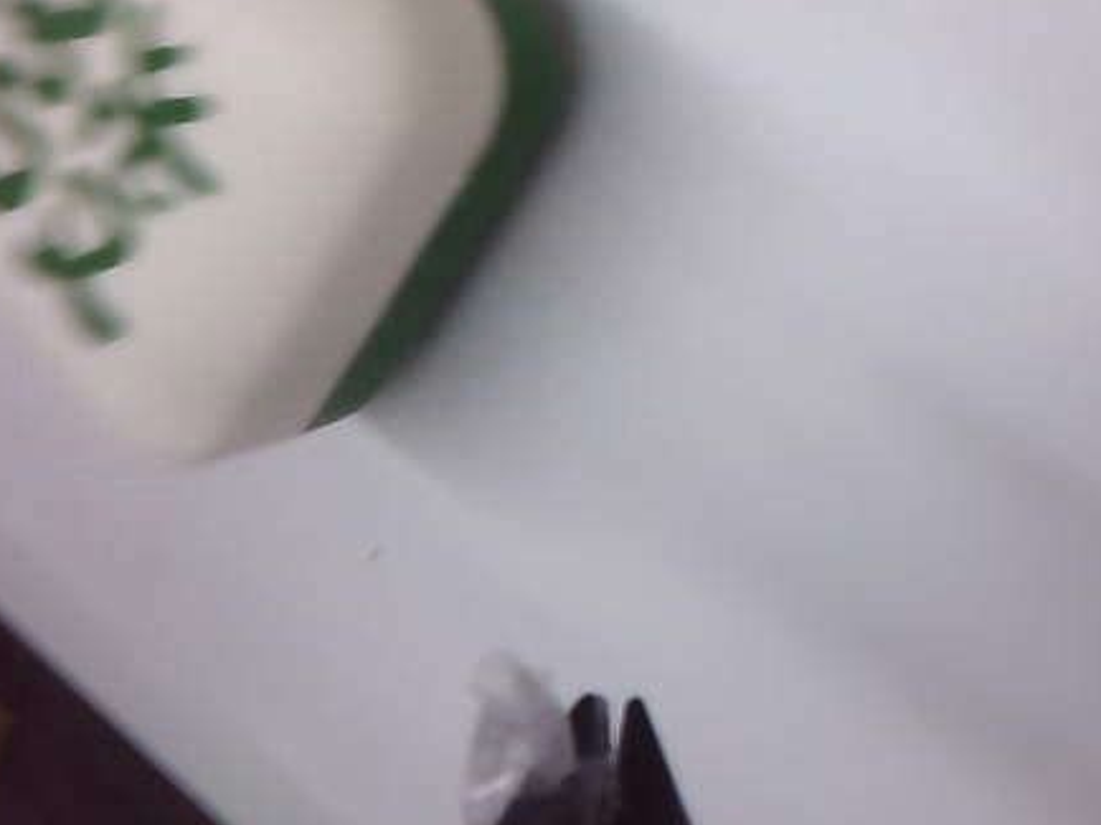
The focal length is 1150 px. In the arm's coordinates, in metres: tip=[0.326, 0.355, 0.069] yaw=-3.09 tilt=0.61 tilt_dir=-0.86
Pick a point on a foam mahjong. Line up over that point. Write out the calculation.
Foam mahjong: at (221, 100)
Where the gripper would land: (929, 451)
Error right in the image ~ -0.093 m
Error up in the image ~ 0.056 m
Image right, in the arm's axes = (cos(yaw), sin(yaw)) = (cos(-3.09), sin(-3.09)) = (-0.999, -0.052)
Image up, in the arm's axes = (-sin(yaw), cos(yaw)) = (0.052, -0.999)
Move = error right * image right + error up * image up = -0.093 * (-0.999, -0.052) + 0.056 * (0.052, -0.999) = (0.096, -0.051) m
Target = tip + move = (0.326, 0.355) + (0.096, -0.051) = (0.422, 0.304) m
Length of the move = sqrt(0.096**2 + (-0.051)**2) = 0.109 m
Lined up already (within 0.02 m)? 0.109 >= 0.02, so no
